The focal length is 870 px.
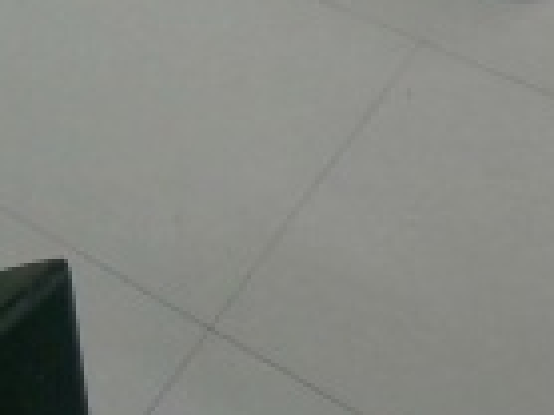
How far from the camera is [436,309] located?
189 mm

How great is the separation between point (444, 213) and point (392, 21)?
0.200ft

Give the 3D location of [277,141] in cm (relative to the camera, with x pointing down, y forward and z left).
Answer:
(-1.6, 22.2, -0.1)

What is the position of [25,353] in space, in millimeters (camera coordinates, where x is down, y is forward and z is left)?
(14, 85, 23)

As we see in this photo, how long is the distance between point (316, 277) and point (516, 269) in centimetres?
4.6

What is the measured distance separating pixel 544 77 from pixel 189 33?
97mm

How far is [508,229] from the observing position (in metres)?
0.195

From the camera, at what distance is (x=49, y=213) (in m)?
0.226

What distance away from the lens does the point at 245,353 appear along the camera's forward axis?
0.639ft

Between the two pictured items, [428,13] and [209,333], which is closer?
[209,333]

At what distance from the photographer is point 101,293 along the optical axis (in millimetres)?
211

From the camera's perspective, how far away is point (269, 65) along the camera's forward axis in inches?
9.24

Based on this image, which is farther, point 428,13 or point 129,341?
point 428,13

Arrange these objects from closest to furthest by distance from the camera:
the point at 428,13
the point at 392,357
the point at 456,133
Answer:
the point at 392,357 → the point at 456,133 → the point at 428,13

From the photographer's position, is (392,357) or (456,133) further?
(456,133)

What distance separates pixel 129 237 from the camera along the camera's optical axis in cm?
21.7

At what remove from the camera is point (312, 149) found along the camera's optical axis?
0.218 metres

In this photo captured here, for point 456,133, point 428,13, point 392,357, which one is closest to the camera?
point 392,357

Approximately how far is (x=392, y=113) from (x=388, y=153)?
12 millimetres

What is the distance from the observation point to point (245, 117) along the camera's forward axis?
22.8cm

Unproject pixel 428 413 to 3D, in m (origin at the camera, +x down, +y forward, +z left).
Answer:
(0.043, 0.178, -0.032)

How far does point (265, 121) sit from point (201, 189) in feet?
0.079

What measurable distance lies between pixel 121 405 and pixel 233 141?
7.0cm
